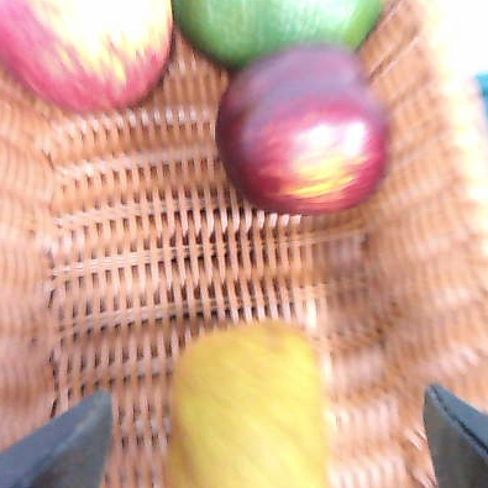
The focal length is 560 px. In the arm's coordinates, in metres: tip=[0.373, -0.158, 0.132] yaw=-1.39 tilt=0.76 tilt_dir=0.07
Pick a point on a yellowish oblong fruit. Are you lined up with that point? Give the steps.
Yellowish oblong fruit: at (247, 434)
Going straight down, the gripper lands at: (258, 429)
Gap right in the image ≈ -0.003 m
Gap up in the image ≈ -0.001 m
Image right, in the arm's axes = (cos(yaw), sin(yaw)) = (cos(-1.39), sin(-1.39)) = (0.180, -0.984)
Image up, in the arm's axes = (-sin(yaw), cos(yaw)) = (0.984, 0.180)
Move = gap right × image right + gap up × image up = -0.003 × (0.180, -0.984) + (-0.001) × (0.984, 0.180) = (-0.002, 0.003) m
New position = tip + move = (0.373, -0.158) + (-0.002, 0.003) = (0.371, -0.155) m
Length of the move = √((-0.002)² + 0.003²) = 0.004 m
Lined up (within 0.02 m)? 0.004 < 0.02, so yes
